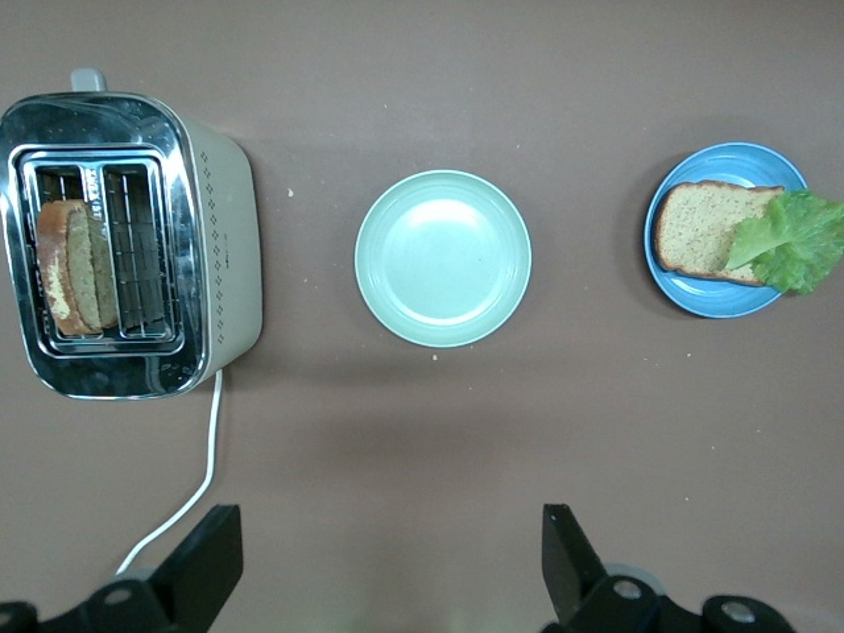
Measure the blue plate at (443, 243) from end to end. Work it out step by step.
Real size ≈ 19.7 cm
Endpoints: (380, 321), (504, 197)
Size in the image = √((504 − 380)² + (321 − 197)²) = 175 px
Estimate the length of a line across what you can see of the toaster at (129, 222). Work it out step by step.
Real size ≈ 24.4 cm
Endpoints: (116, 92), (147, 398)
Size in the image = √((147 − 116)² + (398 − 92)²) = 308 px
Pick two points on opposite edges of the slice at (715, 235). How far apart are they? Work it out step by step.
Real size ≈ 10.8 cm
Endpoints: (709, 277), (723, 182)
Size in the image = √((723 − 709)² + (277 − 182)²) = 96 px
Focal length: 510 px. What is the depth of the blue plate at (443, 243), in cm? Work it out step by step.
Distance = focal length × real size / size in the image = 510 × 19.7 / 175 = 57.4 cm
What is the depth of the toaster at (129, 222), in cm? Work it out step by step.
Distance = focal length × real size / size in the image = 510 × 24.4 / 308 = 40.4 cm
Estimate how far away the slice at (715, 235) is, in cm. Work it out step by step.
Distance = focal length × real size / size in the image = 510 × 10.8 / 96 = 57.4 cm
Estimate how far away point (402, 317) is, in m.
0.594
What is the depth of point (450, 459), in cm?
63.8
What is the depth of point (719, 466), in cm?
65.1
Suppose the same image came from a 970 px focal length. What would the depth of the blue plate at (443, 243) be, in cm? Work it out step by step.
Distance = focal length × real size / size in the image = 970 × 19.7 / 175 = 109.2 cm
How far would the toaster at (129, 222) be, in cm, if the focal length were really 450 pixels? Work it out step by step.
Distance = focal length × real size / size in the image = 450 × 24.4 / 308 = 35.6 cm
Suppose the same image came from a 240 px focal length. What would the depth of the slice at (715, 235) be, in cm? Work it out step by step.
Distance = focal length × real size / size in the image = 240 × 10.8 / 96 = 27.0 cm
